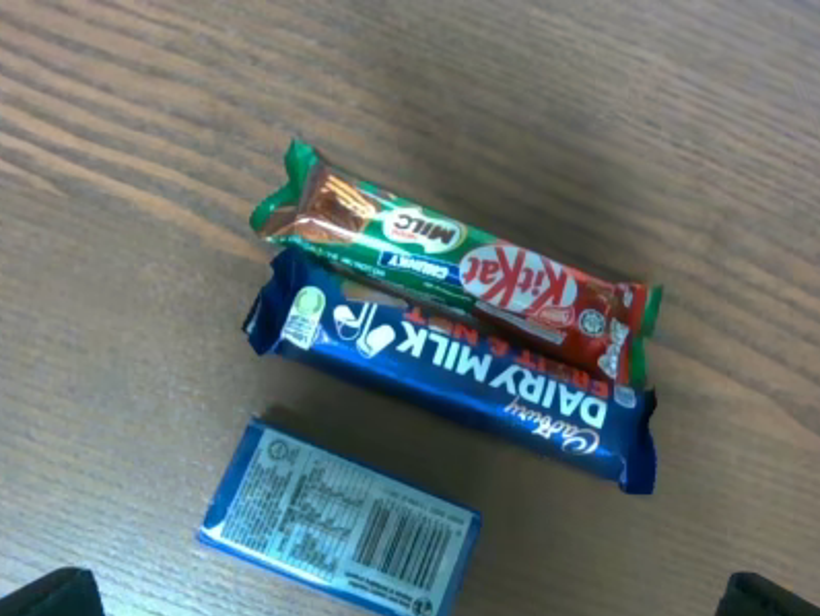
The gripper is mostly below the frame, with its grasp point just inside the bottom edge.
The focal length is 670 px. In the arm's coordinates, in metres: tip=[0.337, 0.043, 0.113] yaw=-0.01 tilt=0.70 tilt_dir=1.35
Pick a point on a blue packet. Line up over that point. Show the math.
Blue packet: at (312, 516)
Going straight down, the gripper lands at: (337, 566)
Gap right in the image ≈ -0.008 m
Gap up in the image ≈ 0.015 m
Image right, in the arm's axes = (cos(yaw), sin(yaw)) = (cos(-0.01), sin(-0.01)) = (1.000, -0.010)
Image up, in the arm's axes = (-sin(yaw), cos(yaw)) = (0.010, 1.000)
Move = gap right × image right + gap up × image up = -0.008 × (1.000, -0.010) + 0.015 × (0.010, 1.000) = (-0.008, 0.015) m
New position = tip + move = (0.337, 0.043) + (-0.008, 0.015) = (0.329, 0.058) m
Length of the move = √((-0.008)² + 0.015²) = 0.017 m
Lined up to begin with (within 0.02 m)? 0.017 < 0.02, so yes
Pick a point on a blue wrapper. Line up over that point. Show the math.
Blue wrapper: at (423, 357)
Going straight down, the gripper lands at: (337, 566)
Gap right in the image ≈ 0.025 m
Gap up in the image ≈ 0.065 m
Image right, in the arm's axes = (cos(yaw), sin(yaw)) = (cos(-0.01), sin(-0.01)) = (1.000, -0.010)
Image up, in the arm's axes = (-sin(yaw), cos(yaw)) = (0.010, 1.000)
Move = gap right × image right + gap up × image up = 0.025 × (1.000, -0.010) + 0.065 × (0.010, 1.000) = (0.026, 0.065) m
New position = tip + move = (0.337, 0.043) + (0.026, 0.065) = (0.363, 0.108) m
Length of the move = √(0.026² + 0.065²) = 0.070 m
Lined up to begin with (within 0.02 m)? 0.070 ≥ 0.02, so no
